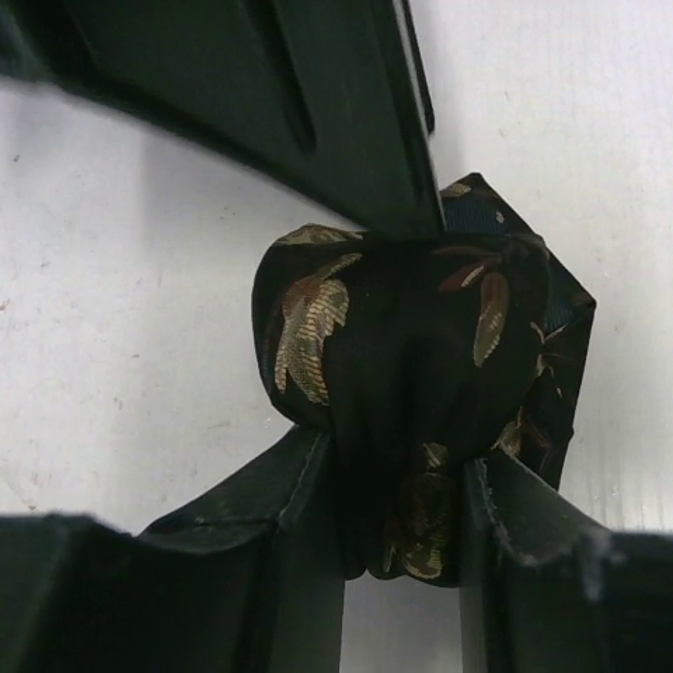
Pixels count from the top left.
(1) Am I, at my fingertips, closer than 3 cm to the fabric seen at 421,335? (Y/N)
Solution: N
